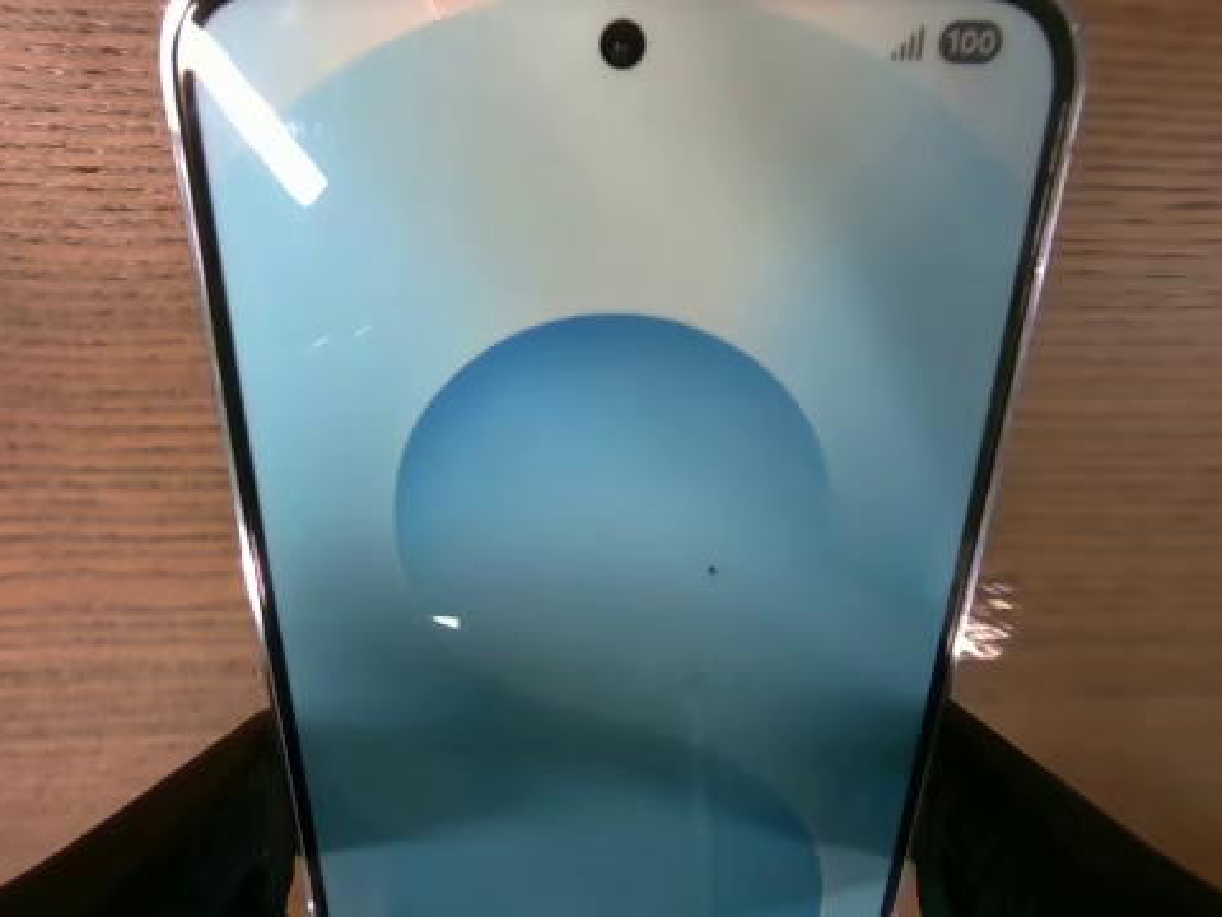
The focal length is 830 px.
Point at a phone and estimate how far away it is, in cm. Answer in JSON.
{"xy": [622, 240], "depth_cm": 6.8}
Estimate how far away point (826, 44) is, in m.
0.06
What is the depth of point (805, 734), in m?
0.09
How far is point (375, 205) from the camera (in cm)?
6.8
